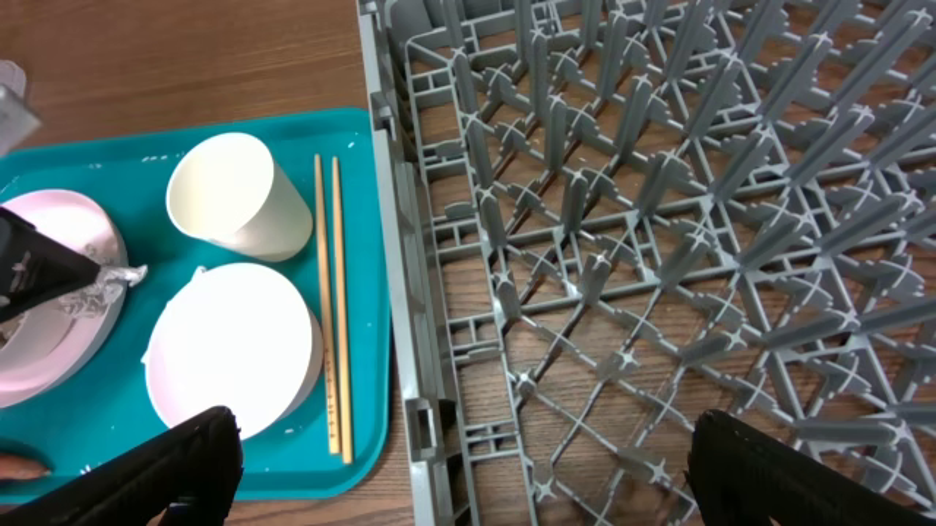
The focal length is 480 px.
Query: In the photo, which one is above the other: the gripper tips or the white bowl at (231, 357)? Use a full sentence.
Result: In the photo, the white bowl at (231, 357) is above the gripper tips.
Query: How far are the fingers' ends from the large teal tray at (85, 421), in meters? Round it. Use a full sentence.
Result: The Euclidean distance from the gripper fingertips to the large teal tray is 0.41 m.
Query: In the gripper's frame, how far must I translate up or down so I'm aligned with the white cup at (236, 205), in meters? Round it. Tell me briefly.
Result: Go 0.03 m down.
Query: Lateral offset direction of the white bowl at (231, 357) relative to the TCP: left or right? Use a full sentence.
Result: To center on the white bowl at (231, 357), the arm must translate left.
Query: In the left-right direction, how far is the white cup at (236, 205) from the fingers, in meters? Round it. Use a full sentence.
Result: In the left-right direction, the white cup at (236, 205) is displaced from the claw by 0.15 m left.
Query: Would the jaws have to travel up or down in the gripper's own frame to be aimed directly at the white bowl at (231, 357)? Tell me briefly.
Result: The gripper should go down.
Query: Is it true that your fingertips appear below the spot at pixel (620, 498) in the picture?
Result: No.
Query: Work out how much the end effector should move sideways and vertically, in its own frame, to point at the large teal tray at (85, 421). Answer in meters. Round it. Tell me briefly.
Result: Shift 0.29 m left and 0.19 m down.
